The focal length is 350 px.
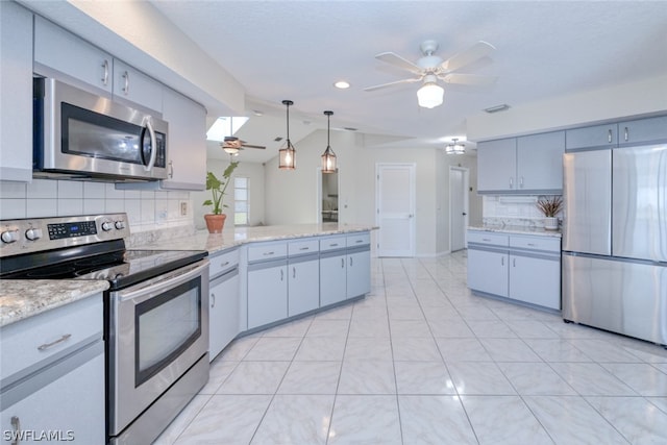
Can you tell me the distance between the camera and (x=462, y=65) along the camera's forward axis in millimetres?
2252

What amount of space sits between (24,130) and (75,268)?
660mm

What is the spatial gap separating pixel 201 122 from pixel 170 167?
2.24ft

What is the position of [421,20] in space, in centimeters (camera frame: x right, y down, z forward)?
(55, -125, 214)

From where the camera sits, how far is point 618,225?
3021 millimetres

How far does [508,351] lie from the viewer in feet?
8.98

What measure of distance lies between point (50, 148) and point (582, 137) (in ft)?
14.6

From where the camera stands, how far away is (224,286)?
8.58 feet

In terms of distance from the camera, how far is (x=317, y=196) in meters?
8.59

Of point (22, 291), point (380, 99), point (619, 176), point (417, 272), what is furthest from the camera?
point (417, 272)

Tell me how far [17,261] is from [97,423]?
0.81 metres

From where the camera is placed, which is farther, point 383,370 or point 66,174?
point 383,370

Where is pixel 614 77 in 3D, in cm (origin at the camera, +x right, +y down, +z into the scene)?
(249, -128, 306)

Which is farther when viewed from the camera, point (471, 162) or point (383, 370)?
point (471, 162)

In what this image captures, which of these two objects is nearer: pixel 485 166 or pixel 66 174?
pixel 66 174

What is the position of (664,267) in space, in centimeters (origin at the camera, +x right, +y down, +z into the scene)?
(267, 36, 279)

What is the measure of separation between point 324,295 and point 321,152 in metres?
5.35

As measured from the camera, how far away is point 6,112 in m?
1.34

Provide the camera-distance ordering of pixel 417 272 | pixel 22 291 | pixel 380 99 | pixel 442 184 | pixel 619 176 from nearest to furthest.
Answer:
1. pixel 22 291
2. pixel 619 176
3. pixel 380 99
4. pixel 417 272
5. pixel 442 184

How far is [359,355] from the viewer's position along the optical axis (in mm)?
2660

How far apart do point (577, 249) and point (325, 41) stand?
9.80 feet

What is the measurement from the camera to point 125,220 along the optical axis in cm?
227

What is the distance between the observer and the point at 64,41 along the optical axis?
1616 mm
